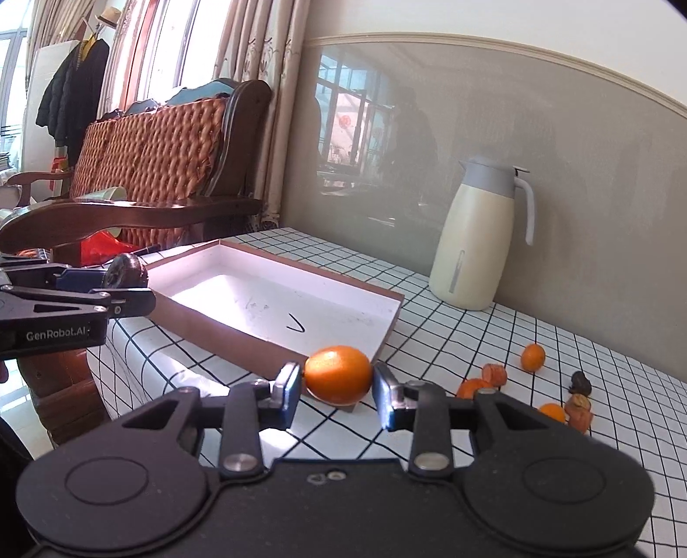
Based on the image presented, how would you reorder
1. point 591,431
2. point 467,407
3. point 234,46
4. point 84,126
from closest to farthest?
point 467,407 → point 591,431 → point 234,46 → point 84,126

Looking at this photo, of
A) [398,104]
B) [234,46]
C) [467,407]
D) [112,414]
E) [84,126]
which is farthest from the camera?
[84,126]

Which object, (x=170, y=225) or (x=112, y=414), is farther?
(x=170, y=225)

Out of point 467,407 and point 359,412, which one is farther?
point 359,412

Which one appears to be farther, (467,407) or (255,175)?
(255,175)

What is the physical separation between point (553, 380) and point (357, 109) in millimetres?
722

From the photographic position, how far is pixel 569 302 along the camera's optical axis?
56.5 centimetres

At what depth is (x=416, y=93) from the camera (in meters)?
0.651

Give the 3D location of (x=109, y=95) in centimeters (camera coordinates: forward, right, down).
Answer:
(139.0, -143.8, -116.2)

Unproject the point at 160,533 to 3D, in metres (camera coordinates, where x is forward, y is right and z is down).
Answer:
(0.032, -0.028, 0.038)

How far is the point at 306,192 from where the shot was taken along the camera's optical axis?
87.2cm

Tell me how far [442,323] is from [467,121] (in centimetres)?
43.7

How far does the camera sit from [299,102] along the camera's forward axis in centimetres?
82.0

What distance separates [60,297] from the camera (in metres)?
0.123

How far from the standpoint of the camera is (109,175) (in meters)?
1.101

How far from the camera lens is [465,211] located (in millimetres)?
532

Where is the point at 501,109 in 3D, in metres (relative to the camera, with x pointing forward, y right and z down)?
(0.560, 0.332, -0.361)

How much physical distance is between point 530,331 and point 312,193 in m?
0.634

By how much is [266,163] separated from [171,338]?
0.650m

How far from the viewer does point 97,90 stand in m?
1.453

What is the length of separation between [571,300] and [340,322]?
49.7cm

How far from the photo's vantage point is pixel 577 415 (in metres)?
0.278

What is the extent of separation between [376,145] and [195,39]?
1.284 m
